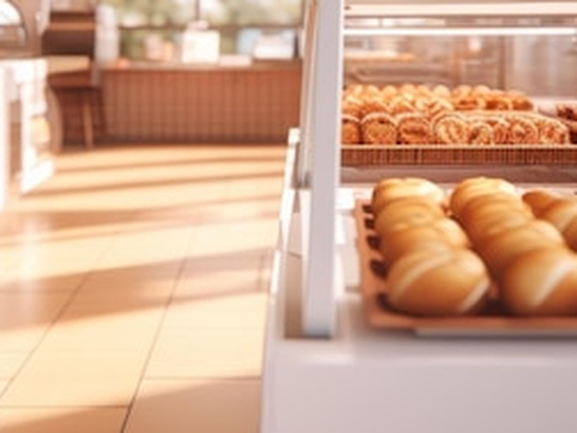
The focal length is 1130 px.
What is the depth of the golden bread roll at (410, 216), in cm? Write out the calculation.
Opposite edges: (372, 227), (443, 210)
True size ≈ 10.5 cm
Apparent size = √((443 - 372)² + (227 - 210)²) = 73 px
Depth = focal length × true size / apparent size = 1130 × 10.5 / 73 = 162.5 cm
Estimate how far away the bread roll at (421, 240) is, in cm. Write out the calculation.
Opposite edges: (378, 247), (461, 229)
True size ≈ 11.0 cm
Apparent size = √((461 - 378)² + (247 - 229)²) = 85 px
Depth = focal length × true size / apparent size = 1130 × 11.0 / 85 = 146.2 cm
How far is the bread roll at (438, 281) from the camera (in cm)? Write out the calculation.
Opposite edges: (385, 281), (491, 281)
True size ≈ 12.1 cm
Apparent size = 491 - 385 = 106 px
Depth = focal length × true size / apparent size = 1130 × 12.1 / 106 = 129.0 cm
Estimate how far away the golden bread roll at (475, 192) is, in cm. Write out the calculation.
Opposite edges: (449, 208), (515, 186)
True size ≈ 10.9 cm
Apparent size = √((515 - 449)² + (208 - 186)²) = 70 px
Depth = focal length × true size / apparent size = 1130 × 10.9 / 70 = 176.0 cm
